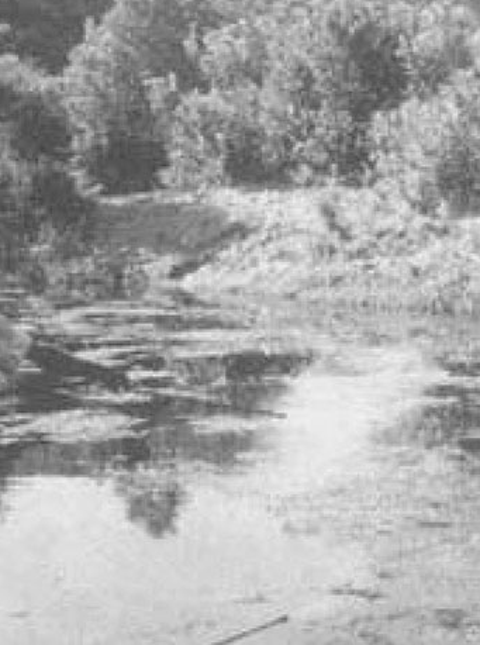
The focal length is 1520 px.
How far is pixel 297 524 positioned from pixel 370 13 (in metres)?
26.3

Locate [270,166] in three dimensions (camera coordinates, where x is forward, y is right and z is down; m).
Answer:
(33.77, 0.69, -3.45)

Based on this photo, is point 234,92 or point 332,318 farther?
point 234,92

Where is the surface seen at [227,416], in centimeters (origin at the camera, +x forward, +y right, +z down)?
(1339, -11, 83)

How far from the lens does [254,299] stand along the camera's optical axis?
25.3 metres

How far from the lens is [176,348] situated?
1820 cm

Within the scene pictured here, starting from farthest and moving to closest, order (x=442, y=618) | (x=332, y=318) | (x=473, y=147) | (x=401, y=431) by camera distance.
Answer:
(x=473, y=147) → (x=332, y=318) → (x=401, y=431) → (x=442, y=618)

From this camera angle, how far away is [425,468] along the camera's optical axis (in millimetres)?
10862

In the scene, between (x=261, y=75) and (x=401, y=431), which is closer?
(x=401, y=431)

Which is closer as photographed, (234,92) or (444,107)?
(444,107)

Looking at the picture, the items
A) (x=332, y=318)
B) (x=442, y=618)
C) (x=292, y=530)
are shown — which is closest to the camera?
(x=442, y=618)

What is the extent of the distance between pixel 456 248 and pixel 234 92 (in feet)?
41.2

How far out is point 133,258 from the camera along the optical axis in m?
30.1

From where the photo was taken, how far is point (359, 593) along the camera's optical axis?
7.57 m

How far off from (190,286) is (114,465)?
16.7 meters

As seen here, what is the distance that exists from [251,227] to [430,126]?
4.18m

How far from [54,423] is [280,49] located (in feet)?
77.0

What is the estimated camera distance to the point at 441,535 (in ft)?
29.0

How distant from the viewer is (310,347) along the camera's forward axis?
725 inches

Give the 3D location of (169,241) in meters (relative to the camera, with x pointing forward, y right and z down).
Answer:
(30.96, -1.43, -1.65)

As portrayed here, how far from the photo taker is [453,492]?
1004 centimetres

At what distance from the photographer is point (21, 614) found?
23.4 ft

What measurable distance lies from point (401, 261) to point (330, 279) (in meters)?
1.29
